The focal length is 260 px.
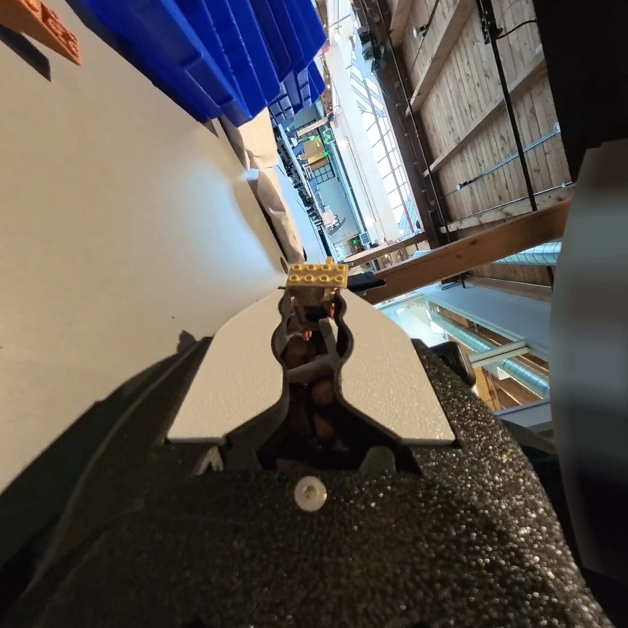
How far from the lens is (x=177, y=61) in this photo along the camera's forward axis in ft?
0.734

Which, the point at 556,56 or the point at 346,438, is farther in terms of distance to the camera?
the point at 556,56

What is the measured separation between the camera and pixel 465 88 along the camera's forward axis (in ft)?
12.904

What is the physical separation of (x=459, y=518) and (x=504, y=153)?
4979 millimetres

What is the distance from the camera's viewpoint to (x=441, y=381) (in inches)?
3.04

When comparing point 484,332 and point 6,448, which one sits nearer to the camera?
point 6,448

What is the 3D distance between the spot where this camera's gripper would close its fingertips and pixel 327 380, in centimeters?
7.9

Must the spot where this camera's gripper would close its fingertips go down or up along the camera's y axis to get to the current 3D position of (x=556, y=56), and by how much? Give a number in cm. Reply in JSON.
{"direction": "up", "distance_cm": 143.4}

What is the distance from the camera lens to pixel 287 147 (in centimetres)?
394.0

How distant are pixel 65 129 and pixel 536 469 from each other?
0.409 m

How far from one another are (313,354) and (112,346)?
148 mm

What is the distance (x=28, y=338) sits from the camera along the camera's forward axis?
0.083 m

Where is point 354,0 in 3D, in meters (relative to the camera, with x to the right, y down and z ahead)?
(0.747, -5.803, 4.872)

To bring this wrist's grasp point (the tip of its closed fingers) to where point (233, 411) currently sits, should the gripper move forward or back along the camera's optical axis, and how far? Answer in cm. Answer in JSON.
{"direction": "back", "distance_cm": 7.5}

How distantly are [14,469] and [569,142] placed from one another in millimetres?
2444

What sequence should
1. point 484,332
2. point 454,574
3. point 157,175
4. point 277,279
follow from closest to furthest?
1. point 454,574
2. point 157,175
3. point 277,279
4. point 484,332

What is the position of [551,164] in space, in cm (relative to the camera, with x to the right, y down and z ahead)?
(269.9, -170.6, 299.7)

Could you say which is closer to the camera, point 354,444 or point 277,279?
point 354,444

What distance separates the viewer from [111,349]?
10.7 centimetres

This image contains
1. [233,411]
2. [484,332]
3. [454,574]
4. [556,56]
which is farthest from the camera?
[484,332]

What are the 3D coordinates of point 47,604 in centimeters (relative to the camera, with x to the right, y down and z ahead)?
(-4.0, 4.3, 3.9)

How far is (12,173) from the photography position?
9.5cm

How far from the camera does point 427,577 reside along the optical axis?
0.040 metres

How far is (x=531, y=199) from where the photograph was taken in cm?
282.5

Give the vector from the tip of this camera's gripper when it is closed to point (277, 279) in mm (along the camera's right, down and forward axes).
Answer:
(-54, -42, 256)

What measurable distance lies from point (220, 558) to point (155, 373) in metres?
0.102

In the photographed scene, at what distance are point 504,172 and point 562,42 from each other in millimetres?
2749
